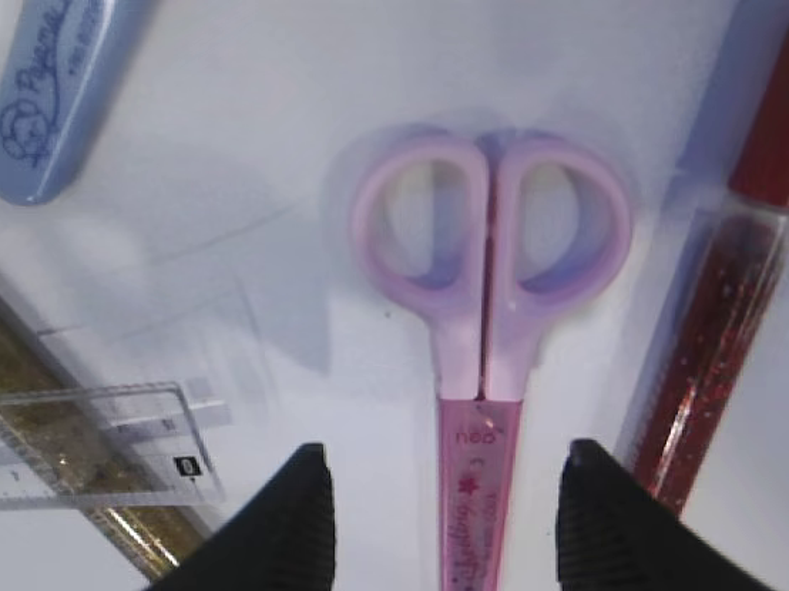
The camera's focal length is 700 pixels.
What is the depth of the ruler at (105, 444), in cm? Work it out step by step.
Physical span ≈ 2.5 cm
Edges: (104, 388), (107, 506)
Apparent span = √((107 − 104)² + (506 − 388)²) = 118 px
Depth = focal length × physical span / apparent span = 700 × 2.5 / 118 = 14.8 cm
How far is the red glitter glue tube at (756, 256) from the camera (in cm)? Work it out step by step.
Physical span ≈ 1.4 cm
Edges: (710, 238), (783, 267)
Apparent span = √((783 − 710)² + (267 − 238)²) = 79 px
Depth = focal length × physical span / apparent span = 700 × 1.4 / 79 = 12.4 cm
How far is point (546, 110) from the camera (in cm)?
12.7
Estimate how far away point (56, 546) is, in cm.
17.7
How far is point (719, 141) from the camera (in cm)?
12.8
